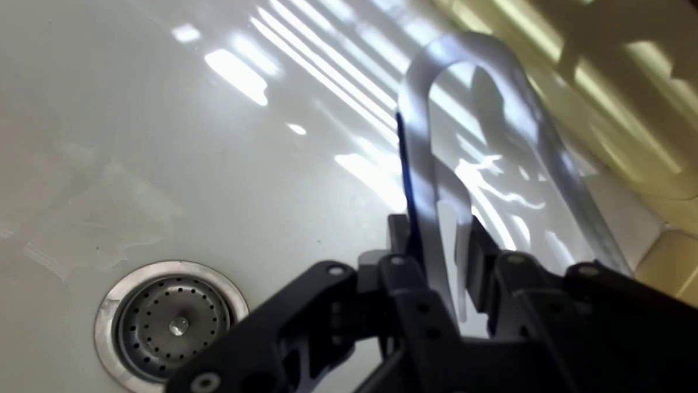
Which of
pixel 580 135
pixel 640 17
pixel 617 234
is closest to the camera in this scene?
pixel 640 17

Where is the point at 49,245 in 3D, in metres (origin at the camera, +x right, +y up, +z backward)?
(-0.208, -0.034, -0.299)

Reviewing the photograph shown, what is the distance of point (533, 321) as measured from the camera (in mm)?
93

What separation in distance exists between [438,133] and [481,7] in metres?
0.065

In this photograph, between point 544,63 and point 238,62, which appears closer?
point 544,63

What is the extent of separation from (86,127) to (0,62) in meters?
0.061

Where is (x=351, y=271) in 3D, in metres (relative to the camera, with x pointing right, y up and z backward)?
(0.001, -0.021, -0.120)

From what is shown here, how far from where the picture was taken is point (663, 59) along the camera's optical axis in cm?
15.3

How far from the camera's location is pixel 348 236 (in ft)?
1.081

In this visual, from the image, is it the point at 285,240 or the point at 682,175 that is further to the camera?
the point at 285,240

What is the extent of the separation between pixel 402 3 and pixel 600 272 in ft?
0.381

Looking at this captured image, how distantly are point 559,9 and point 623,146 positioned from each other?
61mm

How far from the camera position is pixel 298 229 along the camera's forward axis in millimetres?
324

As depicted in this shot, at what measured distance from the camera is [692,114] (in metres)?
0.159

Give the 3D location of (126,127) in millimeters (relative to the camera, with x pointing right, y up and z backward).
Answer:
(-152, 47, -293)

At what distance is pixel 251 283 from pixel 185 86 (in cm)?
15.0

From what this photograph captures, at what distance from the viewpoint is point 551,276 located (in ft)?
0.410

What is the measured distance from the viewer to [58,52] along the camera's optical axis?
0.277m

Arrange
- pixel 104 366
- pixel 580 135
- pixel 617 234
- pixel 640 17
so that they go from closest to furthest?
pixel 640 17 → pixel 580 135 → pixel 617 234 → pixel 104 366

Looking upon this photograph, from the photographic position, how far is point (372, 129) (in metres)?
0.314

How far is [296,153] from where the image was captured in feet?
1.028

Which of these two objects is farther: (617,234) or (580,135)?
(617,234)

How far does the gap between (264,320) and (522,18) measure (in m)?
0.127
